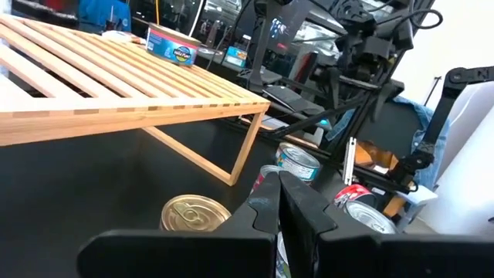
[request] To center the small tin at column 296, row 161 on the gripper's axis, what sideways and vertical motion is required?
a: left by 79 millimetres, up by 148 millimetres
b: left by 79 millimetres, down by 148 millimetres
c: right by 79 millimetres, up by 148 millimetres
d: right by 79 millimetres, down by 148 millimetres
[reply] d
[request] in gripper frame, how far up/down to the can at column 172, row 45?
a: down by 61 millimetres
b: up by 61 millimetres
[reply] b
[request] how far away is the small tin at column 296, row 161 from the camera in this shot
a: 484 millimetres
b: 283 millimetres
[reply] a
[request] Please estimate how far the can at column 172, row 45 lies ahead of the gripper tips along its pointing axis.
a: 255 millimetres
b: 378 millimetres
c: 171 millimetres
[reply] a
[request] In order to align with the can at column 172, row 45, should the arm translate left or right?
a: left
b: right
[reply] a
